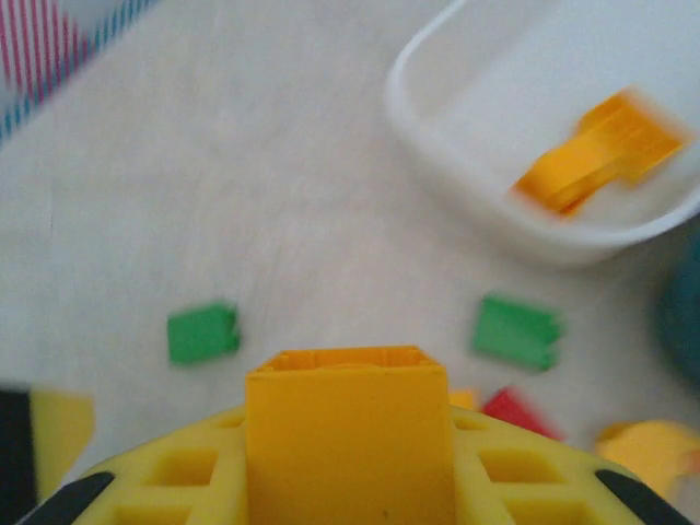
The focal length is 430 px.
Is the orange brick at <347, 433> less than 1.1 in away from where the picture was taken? No.
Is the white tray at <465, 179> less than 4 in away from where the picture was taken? No.
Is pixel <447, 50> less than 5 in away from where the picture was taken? No.
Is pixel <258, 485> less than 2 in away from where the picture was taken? No.
